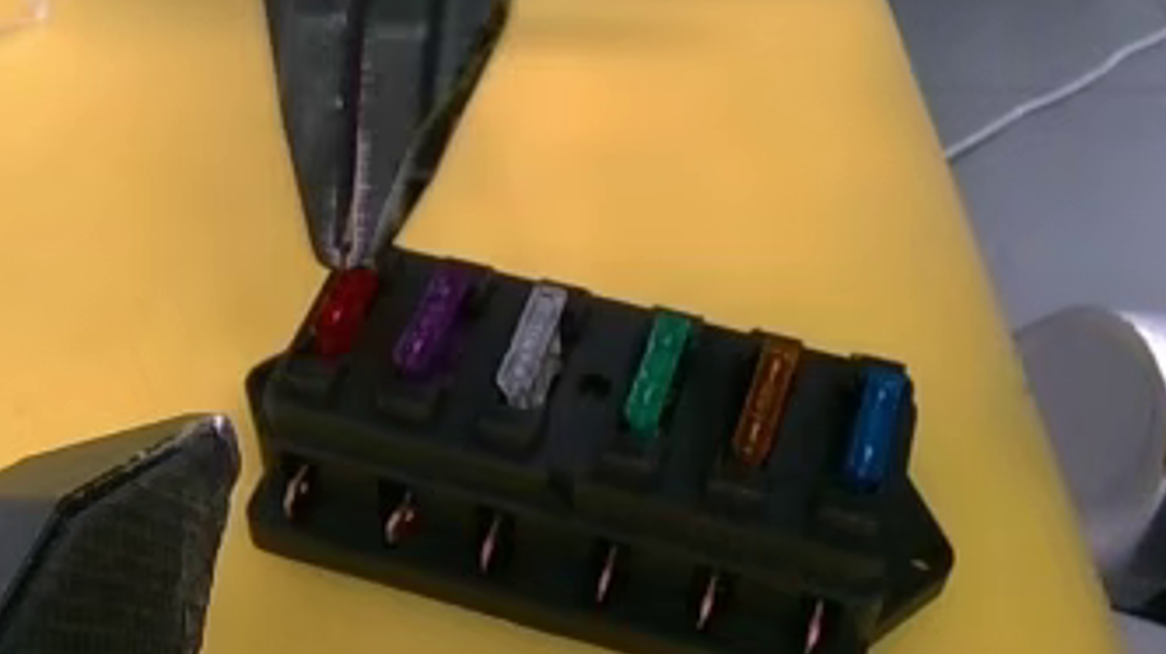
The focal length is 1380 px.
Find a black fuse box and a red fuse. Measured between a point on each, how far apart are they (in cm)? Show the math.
Black fuse box: at (688, 547), depth ≈ 18.6 cm
Red fuse: at (344, 302), depth ≈ 19.8 cm
Offset in the image plane ≈ 5.9 cm
Depth offset = 19.8 − 18.6 = 1.2 cm
Straight-line distance = √(offset in the image plane² + depth offset²) = √(5.9² + 1.2²) = 6.0 cm
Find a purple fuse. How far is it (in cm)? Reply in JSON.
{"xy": [428, 337], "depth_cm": 19.5}
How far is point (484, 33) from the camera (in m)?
0.183
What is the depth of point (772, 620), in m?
0.195
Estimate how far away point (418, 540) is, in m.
0.199
